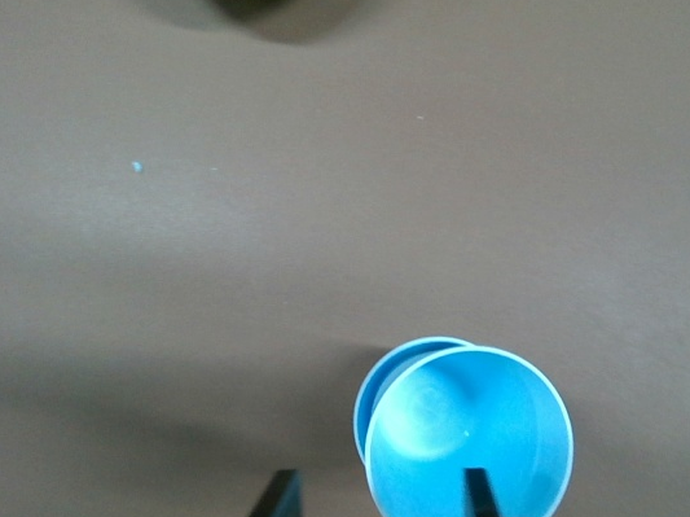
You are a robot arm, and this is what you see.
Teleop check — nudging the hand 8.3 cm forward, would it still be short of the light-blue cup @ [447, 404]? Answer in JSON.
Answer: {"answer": true}
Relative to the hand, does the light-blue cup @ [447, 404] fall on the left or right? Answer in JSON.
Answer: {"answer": "right"}
